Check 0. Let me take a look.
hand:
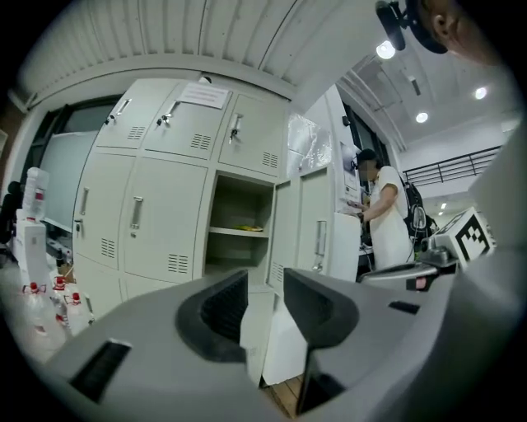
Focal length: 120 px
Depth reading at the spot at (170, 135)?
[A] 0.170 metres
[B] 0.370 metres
[B]
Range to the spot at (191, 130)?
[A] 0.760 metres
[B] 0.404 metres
[B]
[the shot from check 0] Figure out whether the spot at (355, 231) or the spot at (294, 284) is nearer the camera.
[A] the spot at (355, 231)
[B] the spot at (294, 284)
[B]
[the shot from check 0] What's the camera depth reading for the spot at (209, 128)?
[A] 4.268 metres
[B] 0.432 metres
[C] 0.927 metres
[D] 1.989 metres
[B]
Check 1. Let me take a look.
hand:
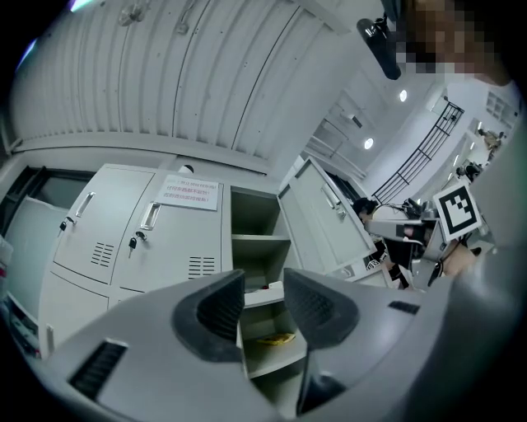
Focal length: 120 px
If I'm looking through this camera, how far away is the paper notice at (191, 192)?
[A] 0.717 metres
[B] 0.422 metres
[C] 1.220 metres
[B]
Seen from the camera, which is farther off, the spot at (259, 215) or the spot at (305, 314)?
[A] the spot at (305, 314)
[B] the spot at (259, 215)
[B]
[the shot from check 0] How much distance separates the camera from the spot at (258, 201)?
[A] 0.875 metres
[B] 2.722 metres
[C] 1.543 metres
[A]
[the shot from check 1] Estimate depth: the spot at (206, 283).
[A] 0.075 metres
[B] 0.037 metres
[A]
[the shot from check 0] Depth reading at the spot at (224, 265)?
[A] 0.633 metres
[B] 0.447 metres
[A]
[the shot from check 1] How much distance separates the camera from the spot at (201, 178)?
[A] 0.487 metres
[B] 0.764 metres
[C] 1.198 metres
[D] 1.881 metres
[A]
